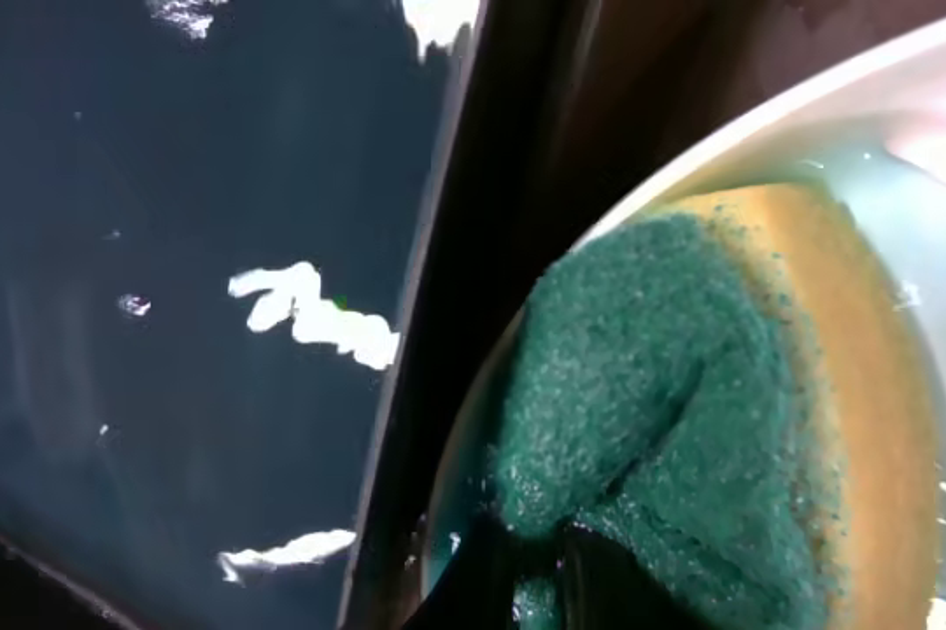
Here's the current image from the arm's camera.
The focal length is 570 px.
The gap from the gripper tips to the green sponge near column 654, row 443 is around 2.5 centimeters.
